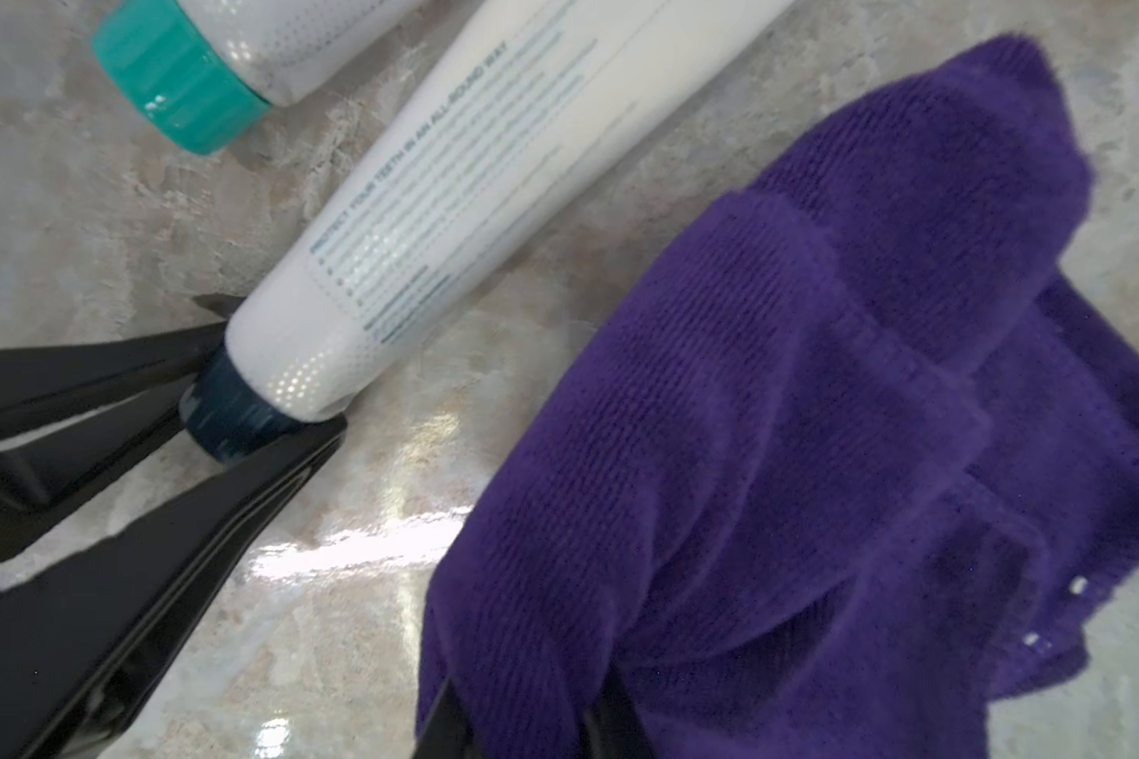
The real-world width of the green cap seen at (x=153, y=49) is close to 1.9 centimetres.
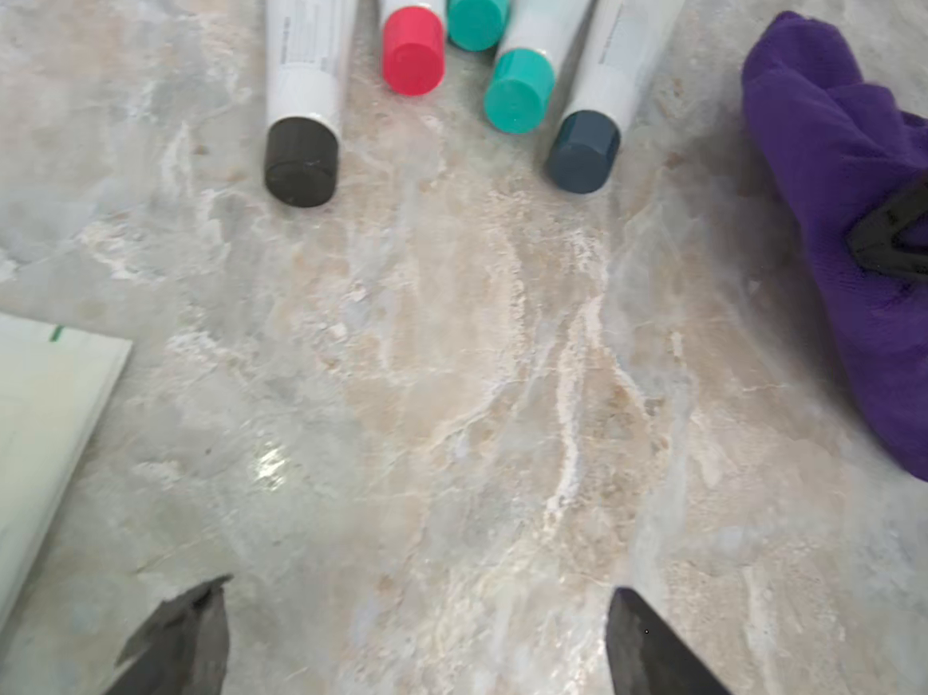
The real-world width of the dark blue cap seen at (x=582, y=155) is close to 2.5 centimetres.
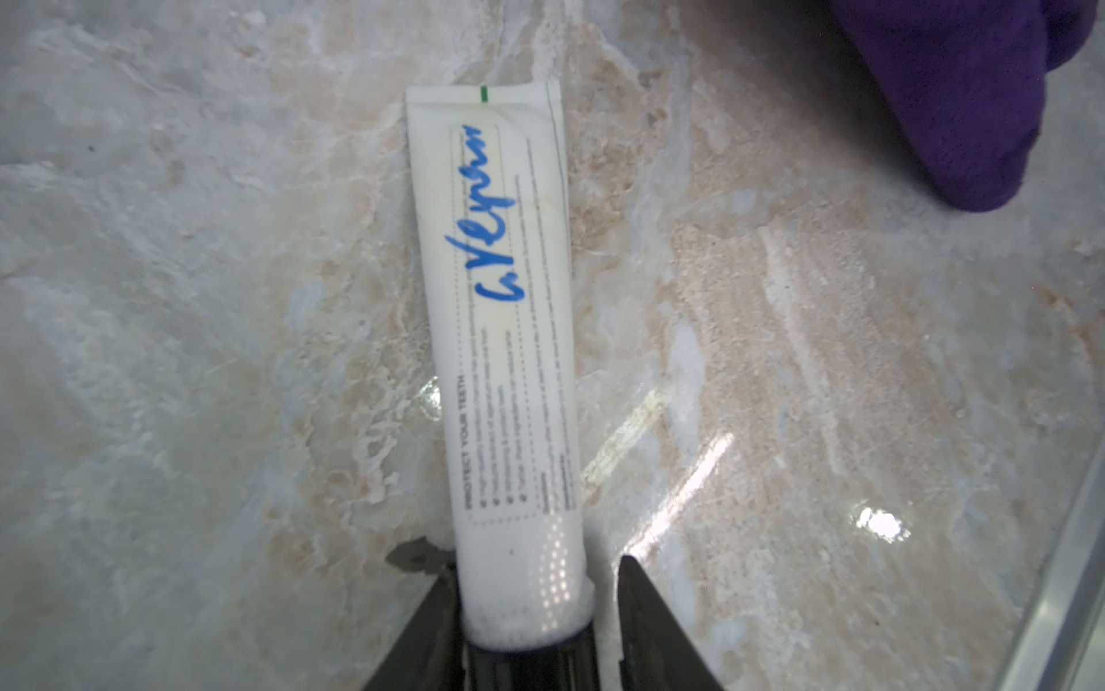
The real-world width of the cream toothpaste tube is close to 3.4 centimetres.
